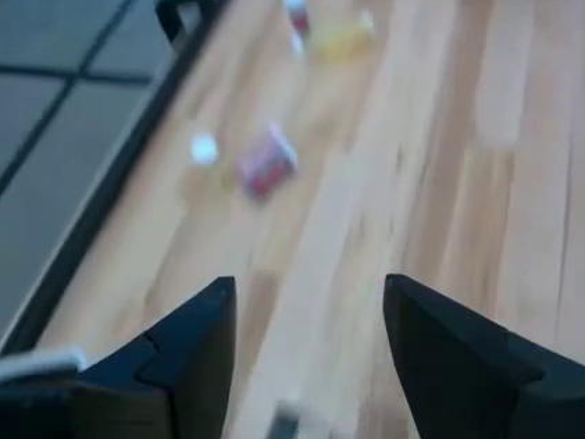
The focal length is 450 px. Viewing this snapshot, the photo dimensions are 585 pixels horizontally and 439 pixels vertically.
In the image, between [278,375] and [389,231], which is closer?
[278,375]

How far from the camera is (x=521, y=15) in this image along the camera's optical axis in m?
0.524

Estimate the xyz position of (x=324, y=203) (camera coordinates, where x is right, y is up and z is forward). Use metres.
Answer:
(0.031, 0.016, 0.453)

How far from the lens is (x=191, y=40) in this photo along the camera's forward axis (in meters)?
0.616

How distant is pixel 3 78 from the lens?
7.296 feet

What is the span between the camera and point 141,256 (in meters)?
0.467

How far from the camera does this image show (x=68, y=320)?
0.445m

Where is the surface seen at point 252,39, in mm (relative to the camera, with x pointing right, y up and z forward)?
(-56, 244, 606)

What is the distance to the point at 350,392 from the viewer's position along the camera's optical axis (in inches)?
14.15

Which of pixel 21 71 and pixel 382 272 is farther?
pixel 21 71

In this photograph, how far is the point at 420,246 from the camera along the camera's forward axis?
409mm

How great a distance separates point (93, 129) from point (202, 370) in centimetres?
201.8

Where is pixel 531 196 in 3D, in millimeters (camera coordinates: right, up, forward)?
(212, 20, 411)

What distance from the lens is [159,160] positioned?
20.86 inches

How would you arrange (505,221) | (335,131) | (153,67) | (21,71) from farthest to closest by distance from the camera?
(21,71) > (153,67) > (335,131) > (505,221)

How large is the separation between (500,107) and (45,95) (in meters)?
2.177

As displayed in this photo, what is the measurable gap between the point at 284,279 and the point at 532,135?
276 millimetres

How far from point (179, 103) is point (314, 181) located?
0.227 meters

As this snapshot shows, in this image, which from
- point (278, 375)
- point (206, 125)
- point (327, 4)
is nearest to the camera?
point (278, 375)

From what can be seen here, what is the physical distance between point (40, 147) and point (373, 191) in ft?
6.146

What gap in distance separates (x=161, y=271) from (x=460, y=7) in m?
0.468

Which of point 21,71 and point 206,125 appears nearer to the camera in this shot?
point 206,125

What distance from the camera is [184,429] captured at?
64 millimetres
